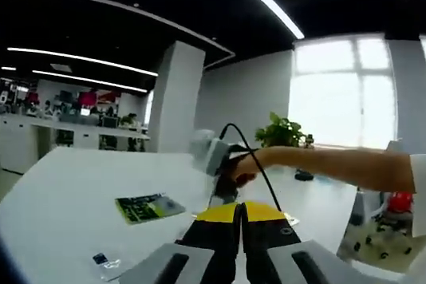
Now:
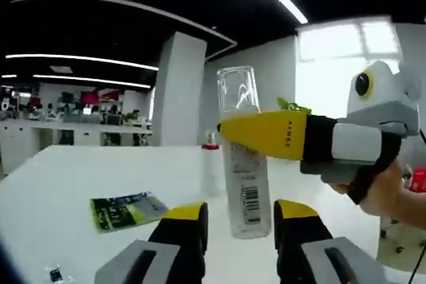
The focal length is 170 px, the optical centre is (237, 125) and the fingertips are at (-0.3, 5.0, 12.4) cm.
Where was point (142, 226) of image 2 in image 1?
[163, 218]
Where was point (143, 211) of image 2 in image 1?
[162, 207]
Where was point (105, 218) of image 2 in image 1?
[132, 213]
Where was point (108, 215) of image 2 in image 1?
[134, 211]
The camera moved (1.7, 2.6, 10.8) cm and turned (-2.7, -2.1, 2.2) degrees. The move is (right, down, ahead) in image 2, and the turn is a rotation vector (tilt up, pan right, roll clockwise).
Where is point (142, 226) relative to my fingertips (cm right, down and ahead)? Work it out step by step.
In image 1: (163, 218)
Lens distortion: too large to triangulate
Depth ≈ 21.5 cm
Right of the camera ≈ -16.0 cm
Down from the camera ≈ 17.0 cm
From the fingertips = (right, down, depth) - fingertips = (-16.0, 17.0, 21.5) - (-0.3, 5.0, 12.4) = (-15.7, 12.0, 9.1) cm
Between the fingers? no
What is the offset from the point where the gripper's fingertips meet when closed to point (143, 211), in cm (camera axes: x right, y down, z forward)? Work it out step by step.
In image 1: (162, 207)
Lens distortion: too large to triangulate
Depth ≈ 26.2 cm
Right of the camera ≈ -18.1 cm
Down from the camera ≈ 16.6 cm
From the fingertips = (right, down, depth) - fingertips = (-18.1, 16.6, 26.2) - (-0.3, 5.0, 12.4) = (-17.8, 11.6, 13.8) cm
Between the fingers? no
